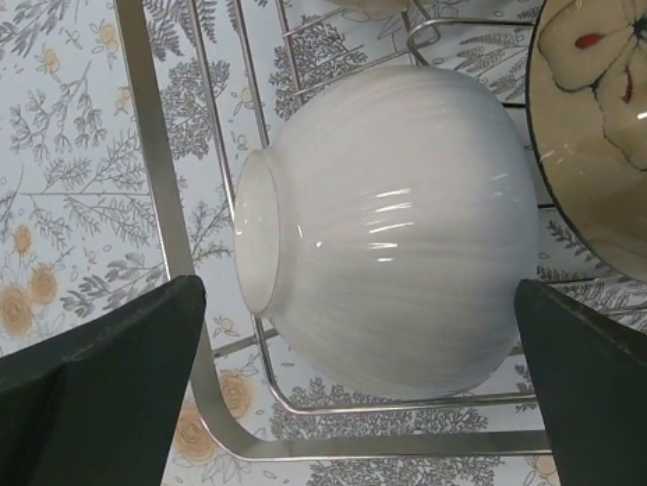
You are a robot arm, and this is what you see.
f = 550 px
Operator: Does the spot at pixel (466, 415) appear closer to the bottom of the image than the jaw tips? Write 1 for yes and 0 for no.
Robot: 1.
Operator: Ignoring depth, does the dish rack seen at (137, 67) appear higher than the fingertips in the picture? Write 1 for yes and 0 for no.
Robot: 1.
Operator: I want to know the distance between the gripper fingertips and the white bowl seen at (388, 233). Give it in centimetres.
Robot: 1.7 cm from the fingertips.
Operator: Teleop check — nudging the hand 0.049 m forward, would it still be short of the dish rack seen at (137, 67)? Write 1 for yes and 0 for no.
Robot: 1
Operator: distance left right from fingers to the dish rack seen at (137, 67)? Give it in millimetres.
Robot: Around 83 mm to the left.
